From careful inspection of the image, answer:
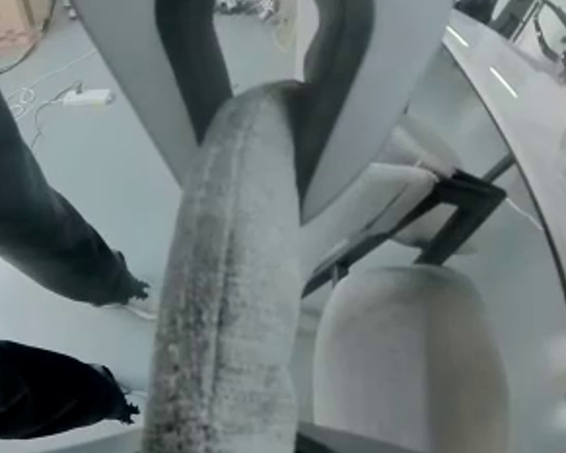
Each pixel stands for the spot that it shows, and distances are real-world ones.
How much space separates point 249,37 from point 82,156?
56.39 inches

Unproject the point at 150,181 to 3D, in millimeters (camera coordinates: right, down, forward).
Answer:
(-489, -178, 1028)

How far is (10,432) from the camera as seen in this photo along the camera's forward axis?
0.28m

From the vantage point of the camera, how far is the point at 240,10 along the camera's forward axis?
6.750ft

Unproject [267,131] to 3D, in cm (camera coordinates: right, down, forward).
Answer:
(-0.4, -3.0, 9.1)

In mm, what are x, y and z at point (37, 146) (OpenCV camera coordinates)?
(-1050, -390, 1020)

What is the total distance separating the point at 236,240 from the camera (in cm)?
6.2

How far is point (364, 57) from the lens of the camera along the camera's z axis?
0.08 metres

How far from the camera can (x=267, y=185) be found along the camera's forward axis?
2.95 inches

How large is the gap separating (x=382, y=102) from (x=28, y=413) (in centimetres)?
62.3

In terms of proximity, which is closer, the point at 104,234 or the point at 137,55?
the point at 137,55

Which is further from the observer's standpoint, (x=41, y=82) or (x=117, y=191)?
(x=41, y=82)

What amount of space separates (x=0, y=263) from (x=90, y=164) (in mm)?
517

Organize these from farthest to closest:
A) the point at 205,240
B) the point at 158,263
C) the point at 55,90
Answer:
the point at 55,90
the point at 158,263
the point at 205,240

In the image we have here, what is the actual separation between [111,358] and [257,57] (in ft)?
5.96

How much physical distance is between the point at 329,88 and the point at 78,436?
961 mm

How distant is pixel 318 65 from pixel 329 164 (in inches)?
1.19

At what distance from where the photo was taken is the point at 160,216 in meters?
0.96

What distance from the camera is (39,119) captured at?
1.10 meters

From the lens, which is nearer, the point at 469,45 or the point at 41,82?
the point at 469,45

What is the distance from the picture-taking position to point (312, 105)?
0.280ft

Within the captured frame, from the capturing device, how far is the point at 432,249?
21.53 inches

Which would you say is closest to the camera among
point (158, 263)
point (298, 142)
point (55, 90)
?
point (298, 142)
